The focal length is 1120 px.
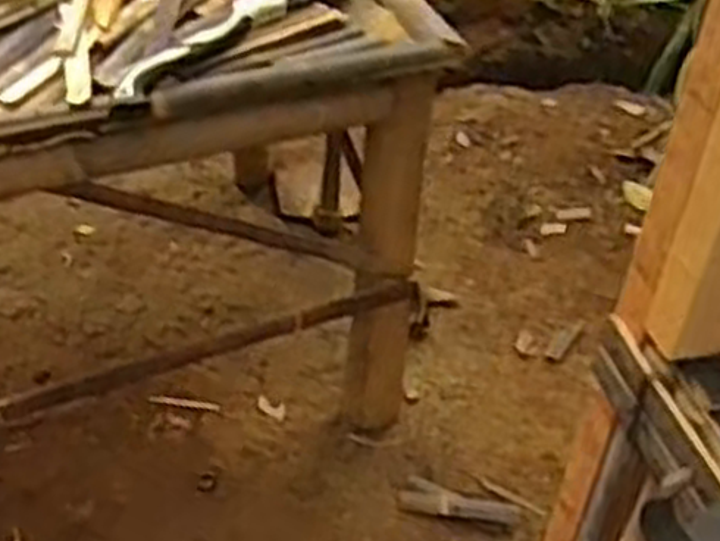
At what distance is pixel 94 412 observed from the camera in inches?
72.31

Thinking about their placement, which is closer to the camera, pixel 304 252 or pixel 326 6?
pixel 326 6

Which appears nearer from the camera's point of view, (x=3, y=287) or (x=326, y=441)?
(x=326, y=441)

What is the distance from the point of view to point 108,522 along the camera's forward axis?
1650 mm

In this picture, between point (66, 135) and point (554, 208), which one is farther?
point (554, 208)

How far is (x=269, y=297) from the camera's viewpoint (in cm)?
206.3

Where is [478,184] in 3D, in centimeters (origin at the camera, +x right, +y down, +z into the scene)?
(24.9, -18.2, 242.4)

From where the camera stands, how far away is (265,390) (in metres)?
1.866

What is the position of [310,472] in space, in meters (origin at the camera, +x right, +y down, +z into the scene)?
(-0.075, 0.309, 1.709)

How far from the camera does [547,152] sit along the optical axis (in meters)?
2.574

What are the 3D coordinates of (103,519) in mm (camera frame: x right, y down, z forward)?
(-384, 374, 1651)

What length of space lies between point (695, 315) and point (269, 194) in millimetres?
1654

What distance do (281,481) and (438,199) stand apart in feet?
2.788

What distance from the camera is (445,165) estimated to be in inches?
95.54

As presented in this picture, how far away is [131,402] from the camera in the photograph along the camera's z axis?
1.844 metres

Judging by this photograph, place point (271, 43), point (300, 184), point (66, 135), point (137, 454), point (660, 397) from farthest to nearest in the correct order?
point (300, 184) → point (137, 454) → point (271, 43) → point (66, 135) → point (660, 397)

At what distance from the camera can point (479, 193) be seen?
2.400m

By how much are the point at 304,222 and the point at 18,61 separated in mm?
980

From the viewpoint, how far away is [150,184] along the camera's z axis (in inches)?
89.89

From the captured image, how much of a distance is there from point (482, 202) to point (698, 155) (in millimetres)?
1716

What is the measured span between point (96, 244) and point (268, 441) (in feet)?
1.967

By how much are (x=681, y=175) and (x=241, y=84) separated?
2.251ft

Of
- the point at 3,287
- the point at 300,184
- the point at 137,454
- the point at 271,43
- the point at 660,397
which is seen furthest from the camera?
the point at 300,184
